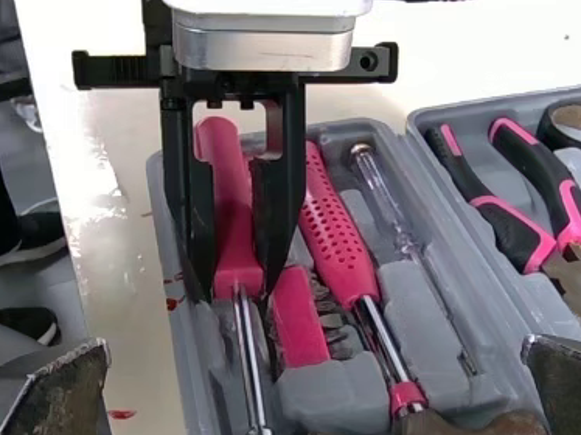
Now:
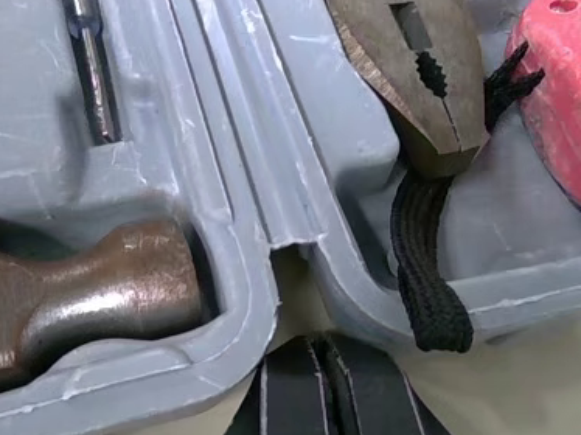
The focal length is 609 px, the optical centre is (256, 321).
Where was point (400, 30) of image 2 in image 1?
out of view
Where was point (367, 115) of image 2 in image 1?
out of view
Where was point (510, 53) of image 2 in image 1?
out of view
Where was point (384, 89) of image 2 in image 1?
out of view
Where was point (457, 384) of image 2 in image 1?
out of view
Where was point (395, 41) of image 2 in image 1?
out of view
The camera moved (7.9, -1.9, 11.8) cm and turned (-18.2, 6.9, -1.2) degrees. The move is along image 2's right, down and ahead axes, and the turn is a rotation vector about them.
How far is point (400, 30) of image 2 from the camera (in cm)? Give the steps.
Match in image 1: out of view, so can't triangulate
Depth by eye ≈ 11.0 cm
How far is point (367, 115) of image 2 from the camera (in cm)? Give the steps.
Match in image 1: out of view, so can't triangulate
Depth by eye ≈ 10.2 cm
